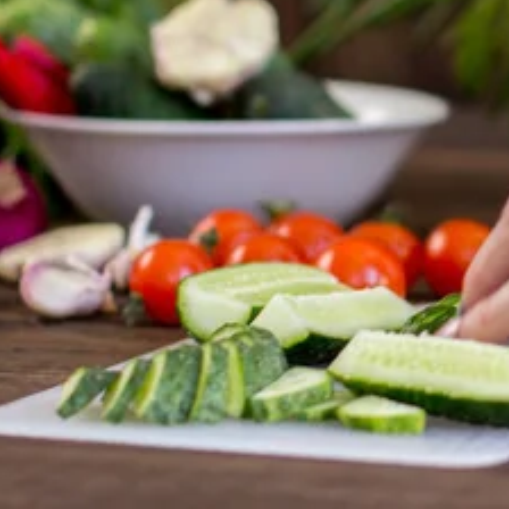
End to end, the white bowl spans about 0.19 m.
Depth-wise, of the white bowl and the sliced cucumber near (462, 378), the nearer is the sliced cucumber.
